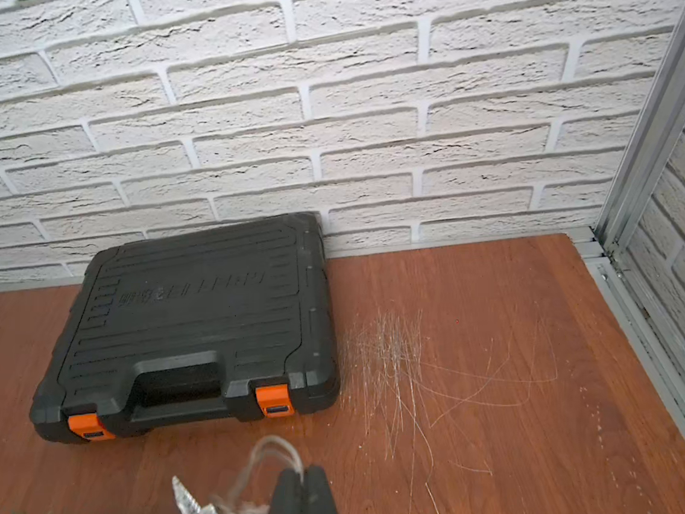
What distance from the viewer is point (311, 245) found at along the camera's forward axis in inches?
22.88

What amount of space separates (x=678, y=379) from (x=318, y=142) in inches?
19.26

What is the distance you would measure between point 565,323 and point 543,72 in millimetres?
286

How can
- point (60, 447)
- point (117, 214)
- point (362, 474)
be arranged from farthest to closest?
point (117, 214) → point (60, 447) → point (362, 474)

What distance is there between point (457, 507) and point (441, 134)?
0.405 meters

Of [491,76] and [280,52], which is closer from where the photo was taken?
[280,52]

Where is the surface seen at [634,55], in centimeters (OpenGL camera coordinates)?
(32.0, 20.8, -48.8)

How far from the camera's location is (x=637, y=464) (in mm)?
429

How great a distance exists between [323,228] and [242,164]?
0.158 m

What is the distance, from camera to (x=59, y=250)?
65.4 cm

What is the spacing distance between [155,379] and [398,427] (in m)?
0.292

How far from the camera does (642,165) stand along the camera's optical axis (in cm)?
55.0

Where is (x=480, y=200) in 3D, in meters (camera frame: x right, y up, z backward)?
(0.198, 0.077, -0.622)

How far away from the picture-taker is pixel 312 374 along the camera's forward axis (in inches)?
17.35

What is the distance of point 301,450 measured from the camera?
458mm

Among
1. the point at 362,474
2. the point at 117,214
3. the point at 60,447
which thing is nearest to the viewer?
the point at 362,474

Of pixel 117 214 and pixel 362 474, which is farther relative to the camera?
pixel 117 214

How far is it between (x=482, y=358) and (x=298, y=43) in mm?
411

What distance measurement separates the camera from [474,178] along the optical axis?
596 mm

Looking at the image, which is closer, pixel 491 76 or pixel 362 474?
pixel 362 474

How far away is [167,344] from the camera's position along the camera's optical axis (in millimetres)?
478

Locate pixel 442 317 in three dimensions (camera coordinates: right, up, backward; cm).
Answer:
(13.1, -7.7, -56.6)

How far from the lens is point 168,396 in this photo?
0.480 metres
